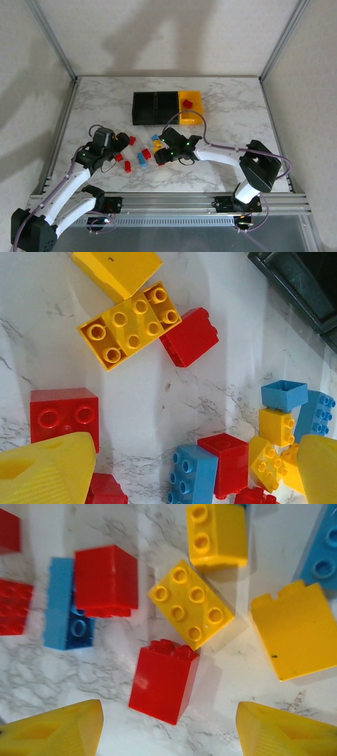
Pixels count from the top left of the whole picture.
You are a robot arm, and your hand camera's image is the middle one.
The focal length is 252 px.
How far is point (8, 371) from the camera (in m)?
0.143
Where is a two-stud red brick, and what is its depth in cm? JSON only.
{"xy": [66, 416], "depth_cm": 12.6}
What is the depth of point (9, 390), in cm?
14.4
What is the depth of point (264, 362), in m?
0.257
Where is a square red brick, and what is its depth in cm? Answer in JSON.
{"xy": [225, 460], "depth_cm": 19.7}
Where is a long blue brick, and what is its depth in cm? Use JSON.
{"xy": [191, 481], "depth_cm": 18.5}
